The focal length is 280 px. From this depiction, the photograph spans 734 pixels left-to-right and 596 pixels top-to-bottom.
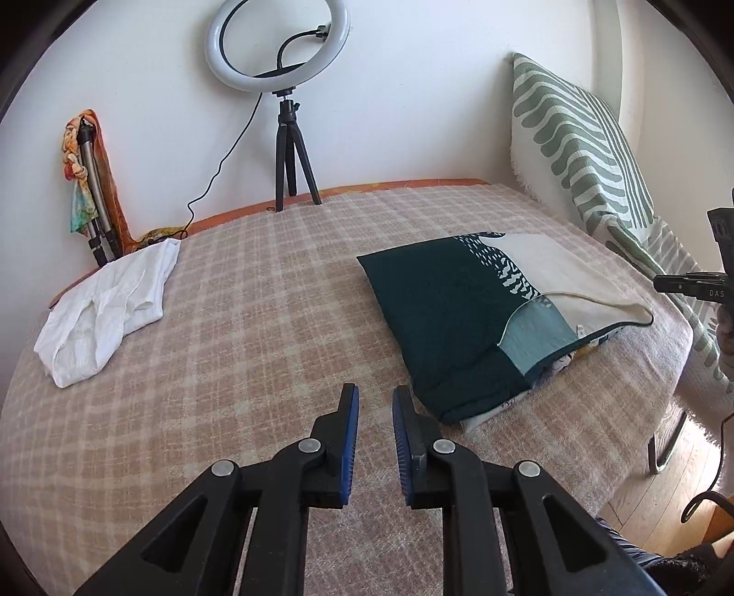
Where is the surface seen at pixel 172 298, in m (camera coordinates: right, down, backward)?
(-0.241, -0.023, -0.281)

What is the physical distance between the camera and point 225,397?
19.0 cm

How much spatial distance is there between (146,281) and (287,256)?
185 millimetres

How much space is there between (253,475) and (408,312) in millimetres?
188

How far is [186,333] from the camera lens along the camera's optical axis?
23.9 centimetres

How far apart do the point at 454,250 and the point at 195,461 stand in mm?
295

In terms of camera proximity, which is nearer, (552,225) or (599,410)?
(599,410)

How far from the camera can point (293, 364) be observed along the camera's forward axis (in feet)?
0.700

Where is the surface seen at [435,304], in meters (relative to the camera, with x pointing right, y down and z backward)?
(0.057, -0.011, -0.243)

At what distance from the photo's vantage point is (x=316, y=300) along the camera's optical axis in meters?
0.270

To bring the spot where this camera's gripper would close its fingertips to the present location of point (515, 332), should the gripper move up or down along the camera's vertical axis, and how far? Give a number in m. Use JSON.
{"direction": "up", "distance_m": 0.022}

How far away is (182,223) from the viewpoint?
1.516 feet

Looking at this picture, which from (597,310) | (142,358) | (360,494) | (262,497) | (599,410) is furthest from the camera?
(597,310)

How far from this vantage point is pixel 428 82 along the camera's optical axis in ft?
1.478

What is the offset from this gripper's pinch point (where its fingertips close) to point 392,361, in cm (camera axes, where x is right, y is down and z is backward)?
(1.7, -0.1, -8.5)

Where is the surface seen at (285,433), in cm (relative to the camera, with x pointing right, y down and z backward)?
(-5.7, 7.7, -17.1)

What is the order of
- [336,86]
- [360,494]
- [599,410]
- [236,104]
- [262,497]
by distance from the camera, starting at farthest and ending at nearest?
[336,86]
[236,104]
[599,410]
[360,494]
[262,497]

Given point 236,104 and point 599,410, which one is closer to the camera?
point 599,410

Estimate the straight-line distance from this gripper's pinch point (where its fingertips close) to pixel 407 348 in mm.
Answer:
90

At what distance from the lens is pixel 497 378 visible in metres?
0.187

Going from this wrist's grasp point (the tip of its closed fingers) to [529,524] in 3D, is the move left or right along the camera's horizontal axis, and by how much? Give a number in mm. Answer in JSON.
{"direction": "right", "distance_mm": 37}

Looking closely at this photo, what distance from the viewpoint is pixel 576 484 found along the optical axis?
0.128m

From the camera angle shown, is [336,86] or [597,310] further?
[336,86]

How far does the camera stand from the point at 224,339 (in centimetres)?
23.3

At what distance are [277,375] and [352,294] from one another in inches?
4.35

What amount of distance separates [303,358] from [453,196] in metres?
0.454

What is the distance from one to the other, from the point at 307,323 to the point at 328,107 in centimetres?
45.6
